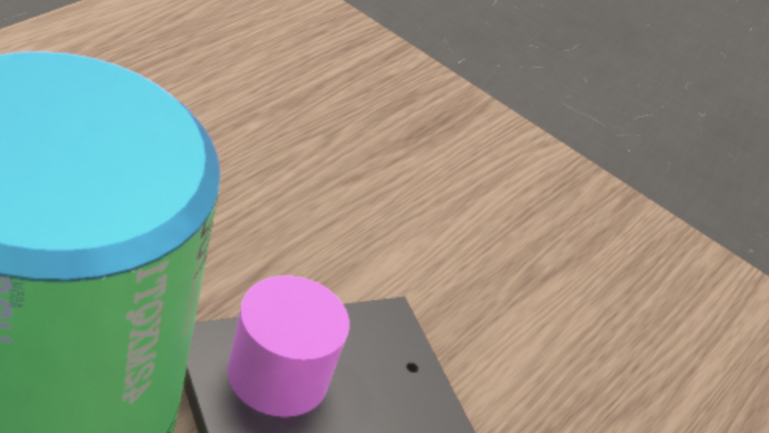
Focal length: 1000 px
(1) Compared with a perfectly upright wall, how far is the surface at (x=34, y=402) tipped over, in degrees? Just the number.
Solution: 0
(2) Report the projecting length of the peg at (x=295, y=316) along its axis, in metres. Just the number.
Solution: 0.03
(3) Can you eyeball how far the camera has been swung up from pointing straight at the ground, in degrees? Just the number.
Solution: 50
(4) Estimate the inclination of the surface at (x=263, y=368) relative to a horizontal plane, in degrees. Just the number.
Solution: 90
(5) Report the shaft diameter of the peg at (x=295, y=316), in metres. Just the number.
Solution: 0.03
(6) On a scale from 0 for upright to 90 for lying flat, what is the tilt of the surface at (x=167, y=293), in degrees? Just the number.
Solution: 0
